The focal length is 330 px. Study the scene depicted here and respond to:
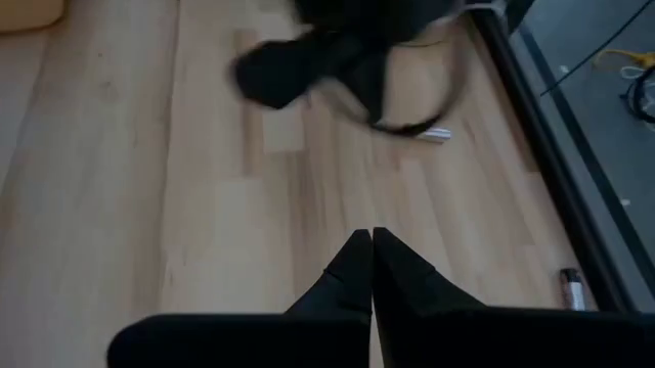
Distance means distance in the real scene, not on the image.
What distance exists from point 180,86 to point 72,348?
25.8 cm

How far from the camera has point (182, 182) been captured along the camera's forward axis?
1.031ft

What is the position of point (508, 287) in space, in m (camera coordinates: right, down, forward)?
(0.164, 0.093, 0.305)

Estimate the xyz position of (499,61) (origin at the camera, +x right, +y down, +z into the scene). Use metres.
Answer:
(0.214, -0.157, 0.416)

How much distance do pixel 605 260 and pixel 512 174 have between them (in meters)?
0.114

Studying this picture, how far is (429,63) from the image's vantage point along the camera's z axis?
41.3 cm

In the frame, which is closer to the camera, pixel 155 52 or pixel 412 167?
pixel 412 167

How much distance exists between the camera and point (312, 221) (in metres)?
0.312

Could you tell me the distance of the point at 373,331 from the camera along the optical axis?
10.90 inches

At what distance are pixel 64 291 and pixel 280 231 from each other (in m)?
0.178

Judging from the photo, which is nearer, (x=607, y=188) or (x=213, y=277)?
(x=213, y=277)

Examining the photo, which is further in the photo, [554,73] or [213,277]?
[554,73]

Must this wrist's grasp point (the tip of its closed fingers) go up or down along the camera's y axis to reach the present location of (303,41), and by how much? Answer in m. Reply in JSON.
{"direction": "up", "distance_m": 0.114}

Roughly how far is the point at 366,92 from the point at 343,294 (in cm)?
22.2

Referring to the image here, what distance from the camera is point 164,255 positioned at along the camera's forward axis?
285 mm

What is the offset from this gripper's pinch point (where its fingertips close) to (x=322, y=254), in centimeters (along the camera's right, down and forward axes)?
(-1.6, 4.2, 19.1)

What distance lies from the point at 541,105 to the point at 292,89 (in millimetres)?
319

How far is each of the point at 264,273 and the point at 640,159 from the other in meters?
1.878

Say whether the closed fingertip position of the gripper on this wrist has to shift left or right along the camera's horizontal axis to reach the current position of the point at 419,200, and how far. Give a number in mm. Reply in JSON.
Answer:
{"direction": "right", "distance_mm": 78}

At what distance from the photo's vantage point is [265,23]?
0.413 metres

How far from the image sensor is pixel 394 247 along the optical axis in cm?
8.9

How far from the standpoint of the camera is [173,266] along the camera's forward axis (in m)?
0.282

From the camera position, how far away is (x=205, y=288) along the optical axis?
0.277 metres

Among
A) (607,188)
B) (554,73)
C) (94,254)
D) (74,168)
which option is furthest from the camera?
(554,73)

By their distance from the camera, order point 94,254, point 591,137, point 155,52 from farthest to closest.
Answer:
point 591,137 → point 155,52 → point 94,254

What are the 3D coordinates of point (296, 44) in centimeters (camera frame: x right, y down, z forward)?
(-2.1, -8.9, 20.9)

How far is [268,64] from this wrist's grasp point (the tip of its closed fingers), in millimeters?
136
